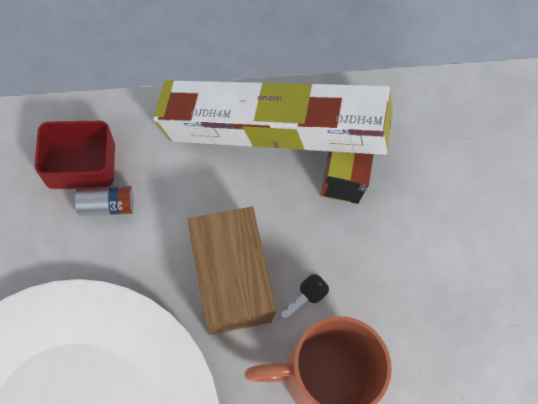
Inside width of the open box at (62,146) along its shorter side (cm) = 5
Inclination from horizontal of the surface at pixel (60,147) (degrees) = 0
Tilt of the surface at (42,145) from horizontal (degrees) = 89
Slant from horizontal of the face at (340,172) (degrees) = 0
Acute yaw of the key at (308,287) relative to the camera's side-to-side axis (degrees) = 41
